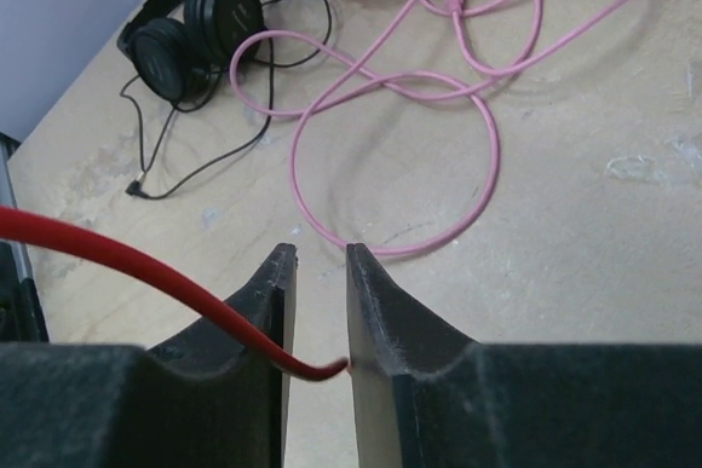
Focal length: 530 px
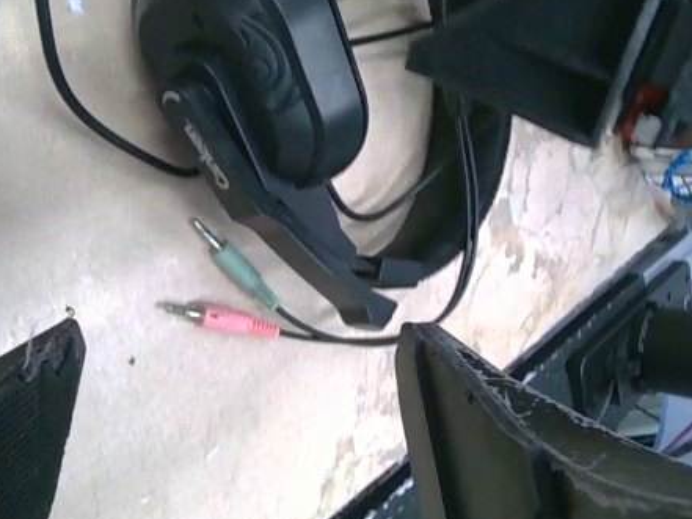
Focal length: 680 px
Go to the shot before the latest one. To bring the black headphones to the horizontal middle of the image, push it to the right.
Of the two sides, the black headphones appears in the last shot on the left.
